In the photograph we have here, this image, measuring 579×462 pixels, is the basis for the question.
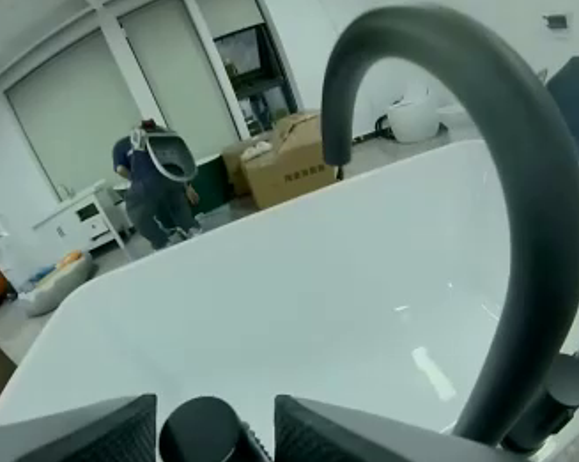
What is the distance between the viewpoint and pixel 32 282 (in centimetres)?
200.2

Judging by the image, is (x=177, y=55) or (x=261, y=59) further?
(x=261, y=59)

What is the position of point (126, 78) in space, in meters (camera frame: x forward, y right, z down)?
(2.563, -1.752, -1.863)

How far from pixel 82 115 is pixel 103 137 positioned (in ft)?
1.282

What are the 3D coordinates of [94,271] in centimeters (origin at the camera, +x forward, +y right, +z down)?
(248.1, -220.0, 41.9)

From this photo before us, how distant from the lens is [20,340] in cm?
155.3

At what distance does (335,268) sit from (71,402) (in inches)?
33.01

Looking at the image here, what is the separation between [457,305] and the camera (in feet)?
2.682

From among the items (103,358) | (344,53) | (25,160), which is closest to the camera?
(344,53)

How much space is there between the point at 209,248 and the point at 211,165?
2.171 m

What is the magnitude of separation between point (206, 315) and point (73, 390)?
453 millimetres

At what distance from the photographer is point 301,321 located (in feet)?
2.759

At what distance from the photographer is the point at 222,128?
3201 millimetres

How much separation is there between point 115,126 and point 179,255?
296.3cm

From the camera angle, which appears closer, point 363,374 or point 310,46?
point 363,374

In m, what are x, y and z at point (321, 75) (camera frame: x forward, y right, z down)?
(3.275, 0.467, -1.943)

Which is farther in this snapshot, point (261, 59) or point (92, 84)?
point (261, 59)

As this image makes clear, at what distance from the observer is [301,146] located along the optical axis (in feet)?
7.197

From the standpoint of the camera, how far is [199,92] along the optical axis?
2.980 m

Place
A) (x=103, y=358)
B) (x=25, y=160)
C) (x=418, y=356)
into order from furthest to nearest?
(x=25, y=160) > (x=418, y=356) > (x=103, y=358)

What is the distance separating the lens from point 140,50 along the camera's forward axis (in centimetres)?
258.7

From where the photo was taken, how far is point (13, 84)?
2.037 meters

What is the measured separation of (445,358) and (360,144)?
3.305 meters
